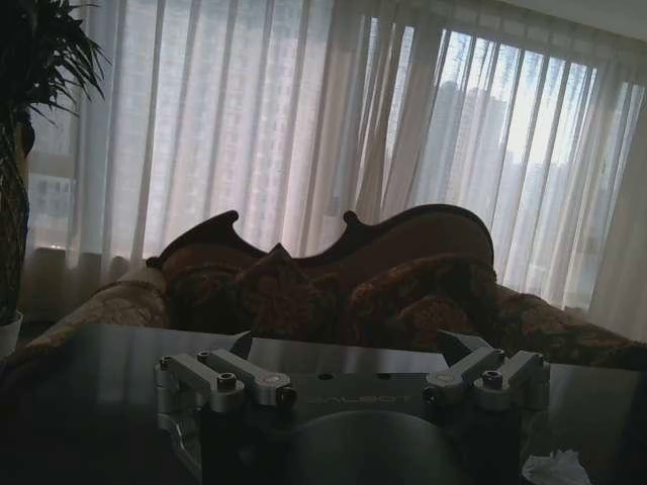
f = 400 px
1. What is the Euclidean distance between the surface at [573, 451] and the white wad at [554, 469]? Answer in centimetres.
I'd say 8.4 centimetres.
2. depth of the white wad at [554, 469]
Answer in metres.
0.409 metres or so.
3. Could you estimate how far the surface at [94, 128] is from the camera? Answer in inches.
It's 88.1 inches away.
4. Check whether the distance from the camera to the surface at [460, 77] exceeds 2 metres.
Yep
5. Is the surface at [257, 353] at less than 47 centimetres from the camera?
Nope
